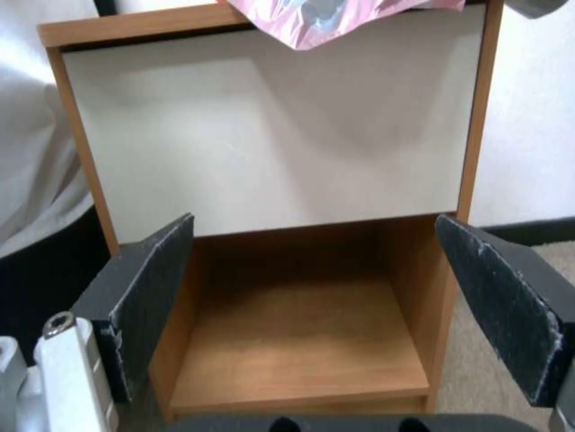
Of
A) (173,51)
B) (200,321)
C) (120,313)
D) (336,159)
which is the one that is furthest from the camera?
(200,321)

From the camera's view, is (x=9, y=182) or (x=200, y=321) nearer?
(x=9, y=182)

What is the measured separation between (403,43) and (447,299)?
9.00 inches

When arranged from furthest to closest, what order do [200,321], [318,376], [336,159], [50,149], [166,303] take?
[200,321] > [318,376] > [50,149] > [336,159] > [166,303]

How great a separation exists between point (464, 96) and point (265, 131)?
177 mm

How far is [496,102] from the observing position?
578 mm

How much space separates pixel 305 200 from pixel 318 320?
0.261m

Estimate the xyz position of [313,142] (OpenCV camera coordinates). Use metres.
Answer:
(0.023, -0.051, 0.270)

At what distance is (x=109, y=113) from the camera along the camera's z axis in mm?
259

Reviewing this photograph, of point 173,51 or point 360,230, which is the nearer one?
point 173,51

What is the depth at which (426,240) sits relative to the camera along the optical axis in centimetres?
38.2

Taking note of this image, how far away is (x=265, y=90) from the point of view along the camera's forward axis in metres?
0.253

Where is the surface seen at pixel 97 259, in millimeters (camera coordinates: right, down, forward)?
(-262, 44, 398)

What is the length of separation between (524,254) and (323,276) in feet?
1.634

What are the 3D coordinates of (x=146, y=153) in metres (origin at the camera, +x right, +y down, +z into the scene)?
(-0.133, -0.044, 0.273)

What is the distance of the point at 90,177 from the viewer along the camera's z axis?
283mm

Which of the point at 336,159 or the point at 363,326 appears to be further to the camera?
the point at 363,326

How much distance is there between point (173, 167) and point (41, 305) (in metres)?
0.197

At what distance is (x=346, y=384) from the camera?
419 millimetres

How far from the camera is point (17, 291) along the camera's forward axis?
0.917 ft

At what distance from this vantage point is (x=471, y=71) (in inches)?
9.74

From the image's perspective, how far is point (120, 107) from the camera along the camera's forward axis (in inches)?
10.11

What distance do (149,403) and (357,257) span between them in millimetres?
434
